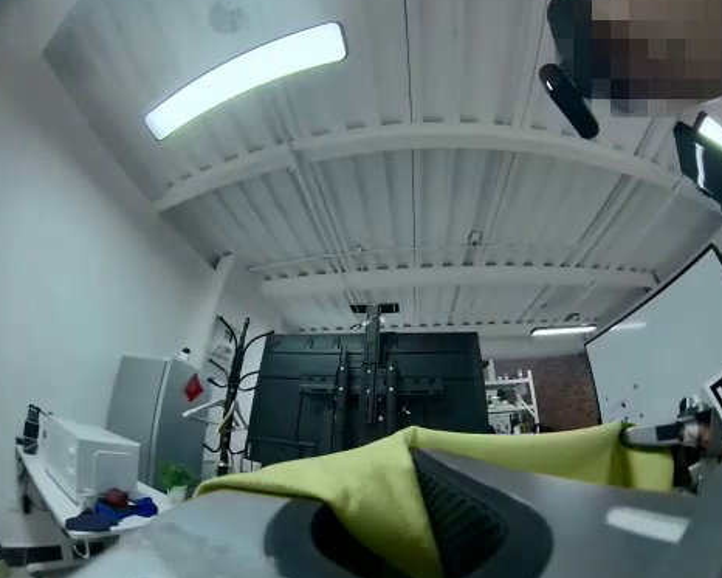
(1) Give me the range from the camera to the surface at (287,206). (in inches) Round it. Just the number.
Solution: 82
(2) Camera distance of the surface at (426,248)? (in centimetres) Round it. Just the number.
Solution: 233
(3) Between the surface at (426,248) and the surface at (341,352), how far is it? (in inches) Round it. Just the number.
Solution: 62
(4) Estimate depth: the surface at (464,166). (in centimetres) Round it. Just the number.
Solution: 161
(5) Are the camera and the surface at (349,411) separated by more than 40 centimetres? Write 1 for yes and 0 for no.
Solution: 1
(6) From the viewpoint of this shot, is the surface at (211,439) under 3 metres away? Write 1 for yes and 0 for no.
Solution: 1
